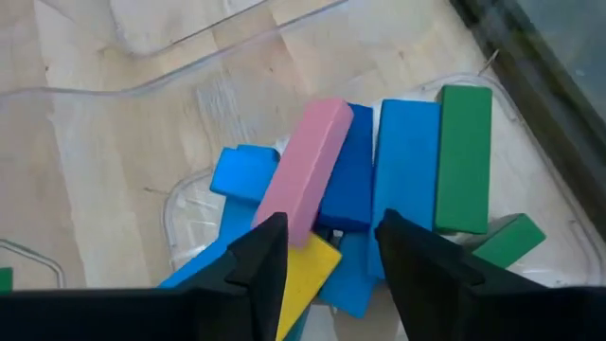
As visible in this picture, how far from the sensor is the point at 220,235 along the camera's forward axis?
0.176 meters

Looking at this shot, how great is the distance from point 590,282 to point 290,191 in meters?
0.164

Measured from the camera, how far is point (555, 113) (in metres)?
0.170

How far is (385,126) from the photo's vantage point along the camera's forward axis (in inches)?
6.32

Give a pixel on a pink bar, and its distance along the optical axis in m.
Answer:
(305, 170), 0.145 m

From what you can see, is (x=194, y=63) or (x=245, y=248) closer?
(x=245, y=248)

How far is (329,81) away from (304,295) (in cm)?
13.7

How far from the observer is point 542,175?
0.174 m

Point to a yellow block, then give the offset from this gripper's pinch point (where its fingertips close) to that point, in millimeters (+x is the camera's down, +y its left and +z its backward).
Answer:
(308, 275), offset (32, 8, -41)

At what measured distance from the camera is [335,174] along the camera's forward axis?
156 millimetres

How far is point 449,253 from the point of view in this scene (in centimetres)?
7.4

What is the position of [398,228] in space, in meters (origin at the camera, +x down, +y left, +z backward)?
(0.017, -0.028, -0.091)

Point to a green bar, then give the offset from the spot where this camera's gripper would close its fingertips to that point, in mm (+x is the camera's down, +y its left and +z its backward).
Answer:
[463, 155], offset (-27, -70, -44)

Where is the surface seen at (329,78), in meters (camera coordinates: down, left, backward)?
(-0.064, -0.017, -0.211)

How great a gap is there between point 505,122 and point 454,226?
0.274 ft

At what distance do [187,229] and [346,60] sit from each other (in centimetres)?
15.7

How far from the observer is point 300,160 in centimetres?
14.9

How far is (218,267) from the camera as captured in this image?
0.216ft

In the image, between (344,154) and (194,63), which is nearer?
(344,154)

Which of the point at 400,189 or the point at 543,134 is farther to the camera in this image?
the point at 543,134
